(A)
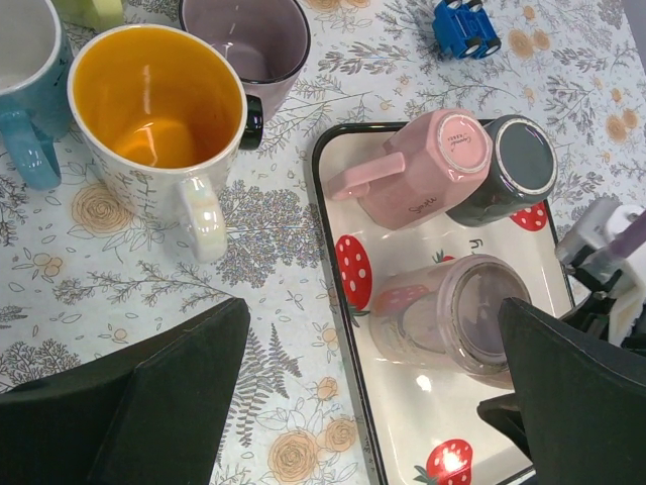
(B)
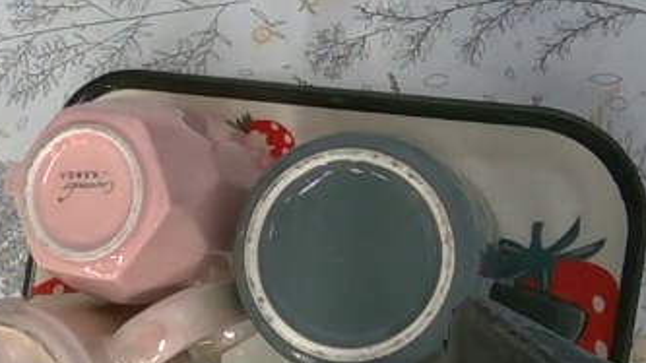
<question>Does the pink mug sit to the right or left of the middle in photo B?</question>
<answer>left</answer>
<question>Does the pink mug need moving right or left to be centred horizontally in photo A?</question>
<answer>left</answer>
